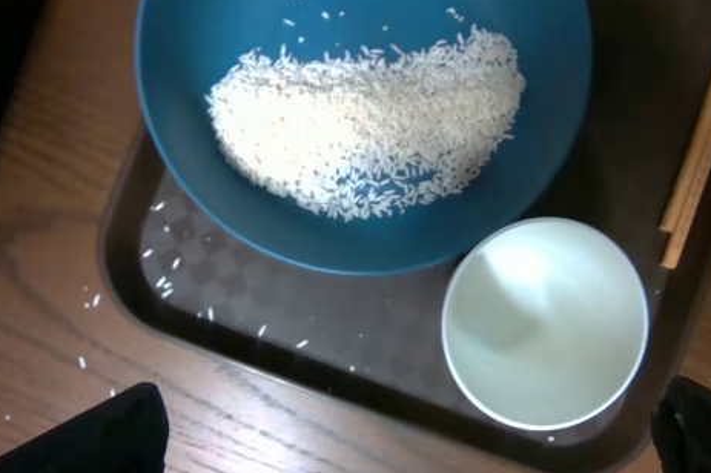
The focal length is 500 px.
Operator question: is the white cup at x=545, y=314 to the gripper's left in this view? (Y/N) N
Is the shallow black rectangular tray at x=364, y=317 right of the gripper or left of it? Left
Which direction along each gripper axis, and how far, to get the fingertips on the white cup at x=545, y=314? Right: 2.9 in, down: 2.7 in and forward: 5.9 in
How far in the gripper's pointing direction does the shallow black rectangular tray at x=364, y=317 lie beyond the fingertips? 6.0 in
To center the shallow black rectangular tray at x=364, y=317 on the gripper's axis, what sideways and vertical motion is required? Left: 0.8 in and down: 2.9 in
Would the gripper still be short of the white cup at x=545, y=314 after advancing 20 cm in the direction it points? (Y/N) N
